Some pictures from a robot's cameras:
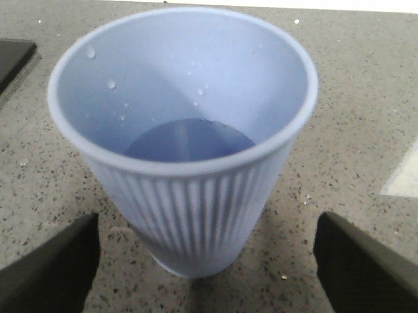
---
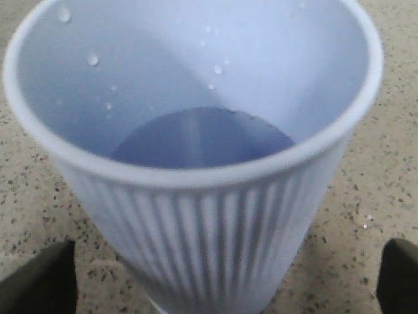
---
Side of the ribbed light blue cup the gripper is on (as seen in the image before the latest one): right
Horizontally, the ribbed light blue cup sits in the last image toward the left.
